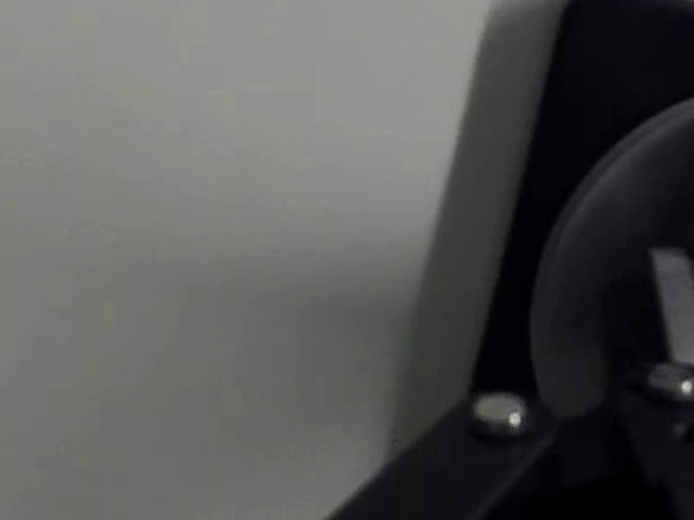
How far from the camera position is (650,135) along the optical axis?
5.82 inches

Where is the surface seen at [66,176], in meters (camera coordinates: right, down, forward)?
(-0.038, -0.012, 0.173)

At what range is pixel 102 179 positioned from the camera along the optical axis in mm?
172

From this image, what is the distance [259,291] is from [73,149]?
0.106ft

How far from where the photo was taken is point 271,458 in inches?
7.04

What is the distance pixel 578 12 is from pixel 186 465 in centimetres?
8.9

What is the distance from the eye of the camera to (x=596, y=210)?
152mm

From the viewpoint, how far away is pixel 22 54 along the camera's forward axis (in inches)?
6.64

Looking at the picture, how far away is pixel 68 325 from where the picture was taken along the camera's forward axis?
0.179m

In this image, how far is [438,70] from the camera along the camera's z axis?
0.156m

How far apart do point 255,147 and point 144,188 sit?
0.057 feet

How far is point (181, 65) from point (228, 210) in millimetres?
21

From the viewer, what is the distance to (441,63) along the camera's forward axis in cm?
15.6

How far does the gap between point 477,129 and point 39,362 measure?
74mm

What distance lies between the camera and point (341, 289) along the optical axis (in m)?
0.168

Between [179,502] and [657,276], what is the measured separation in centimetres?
8.2

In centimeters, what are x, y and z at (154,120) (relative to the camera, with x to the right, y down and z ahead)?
(-2.6, -2.0, 16.8)

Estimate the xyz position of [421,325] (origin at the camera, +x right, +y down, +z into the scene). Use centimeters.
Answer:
(1.1, 0.9, 16.7)
